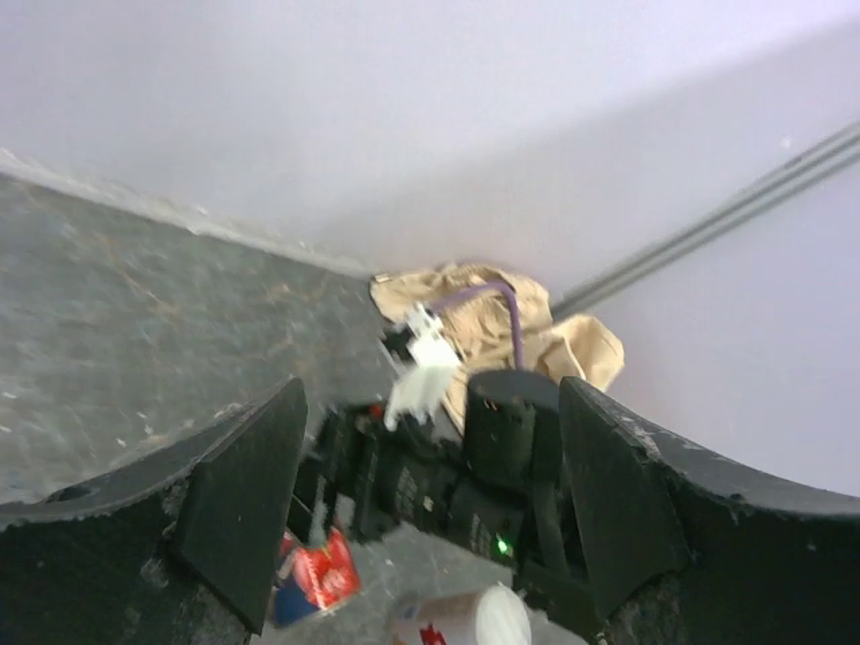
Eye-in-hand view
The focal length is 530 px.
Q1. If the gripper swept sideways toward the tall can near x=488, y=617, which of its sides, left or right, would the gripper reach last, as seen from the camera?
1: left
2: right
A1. 2

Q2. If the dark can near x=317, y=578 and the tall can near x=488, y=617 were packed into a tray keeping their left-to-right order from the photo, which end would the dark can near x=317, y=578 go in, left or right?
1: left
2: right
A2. 1

